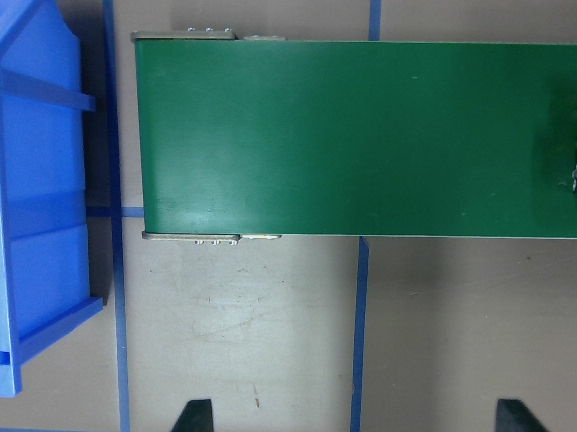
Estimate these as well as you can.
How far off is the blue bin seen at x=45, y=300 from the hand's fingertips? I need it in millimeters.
Approximately 325 mm.
